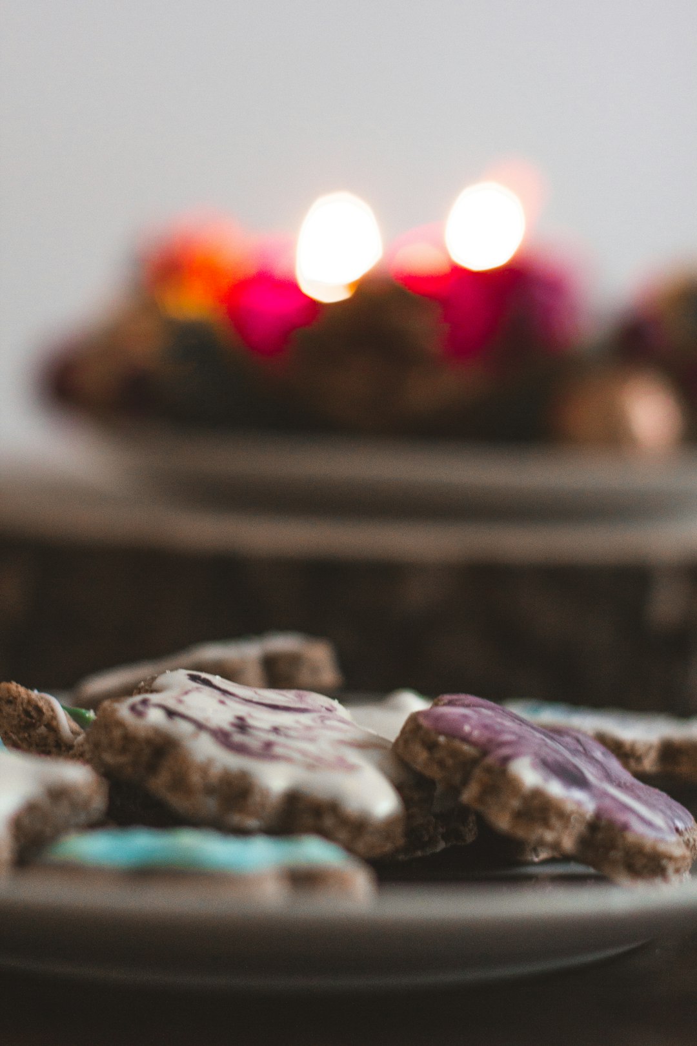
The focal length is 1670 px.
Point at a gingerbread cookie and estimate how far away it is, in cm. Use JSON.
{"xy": [259, 760], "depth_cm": 30.1}
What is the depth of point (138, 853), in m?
0.267
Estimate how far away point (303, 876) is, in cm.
26.8
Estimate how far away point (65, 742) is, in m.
0.344
